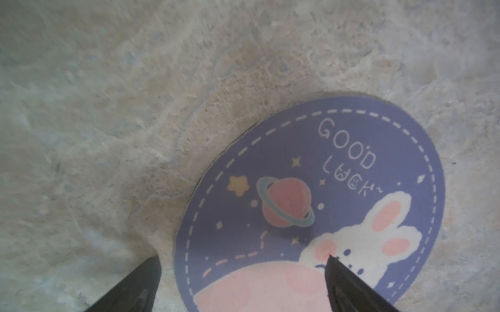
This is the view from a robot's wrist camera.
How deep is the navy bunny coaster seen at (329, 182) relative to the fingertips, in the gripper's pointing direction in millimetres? 18 mm
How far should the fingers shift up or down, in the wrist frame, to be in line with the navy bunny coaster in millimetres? 35 mm up
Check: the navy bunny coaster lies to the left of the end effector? No
